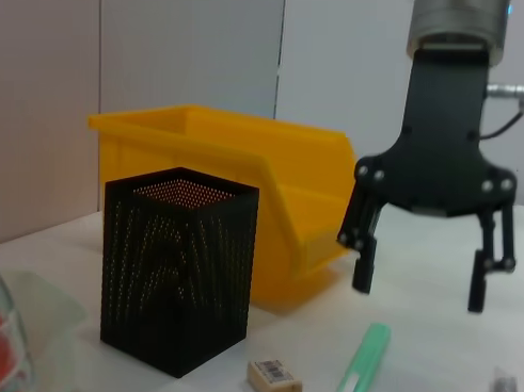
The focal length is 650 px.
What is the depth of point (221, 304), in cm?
42.0
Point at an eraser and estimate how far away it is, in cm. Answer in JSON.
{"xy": [275, 380], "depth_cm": 38.5}
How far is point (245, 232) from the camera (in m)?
0.422
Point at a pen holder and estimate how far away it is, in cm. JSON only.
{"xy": [178, 267], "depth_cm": 38.3}
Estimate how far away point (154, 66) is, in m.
0.733
